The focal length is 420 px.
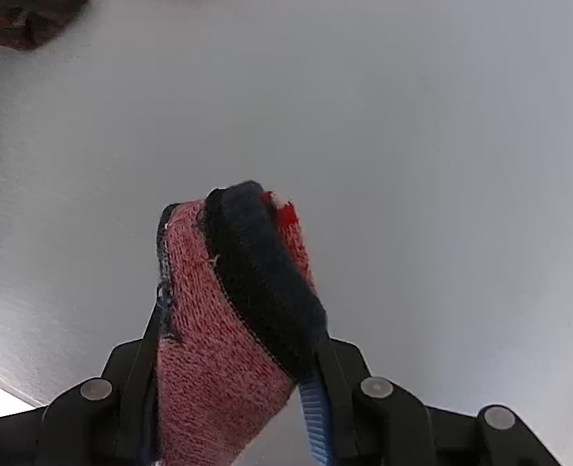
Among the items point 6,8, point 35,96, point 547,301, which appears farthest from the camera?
point 547,301

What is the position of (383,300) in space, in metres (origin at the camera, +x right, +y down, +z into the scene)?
(0.057, 0.039, 0.238)

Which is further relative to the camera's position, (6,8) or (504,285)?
(504,285)

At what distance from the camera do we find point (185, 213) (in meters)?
0.094

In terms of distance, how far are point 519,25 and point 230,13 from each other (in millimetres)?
197

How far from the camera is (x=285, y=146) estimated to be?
0.229 meters

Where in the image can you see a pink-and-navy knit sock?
(230, 339)

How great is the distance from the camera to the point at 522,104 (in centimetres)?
23.6

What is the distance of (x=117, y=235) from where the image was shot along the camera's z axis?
8.91 inches

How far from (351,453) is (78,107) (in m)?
0.233

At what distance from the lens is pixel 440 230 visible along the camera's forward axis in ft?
0.779

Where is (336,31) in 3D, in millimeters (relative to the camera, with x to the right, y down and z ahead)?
(32, -117, 227)

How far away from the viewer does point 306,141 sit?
22.9 cm

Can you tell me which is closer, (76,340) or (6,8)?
(6,8)

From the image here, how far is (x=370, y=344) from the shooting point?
9.41 inches

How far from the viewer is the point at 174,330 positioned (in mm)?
85

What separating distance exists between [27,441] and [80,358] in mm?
188

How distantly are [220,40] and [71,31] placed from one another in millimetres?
97
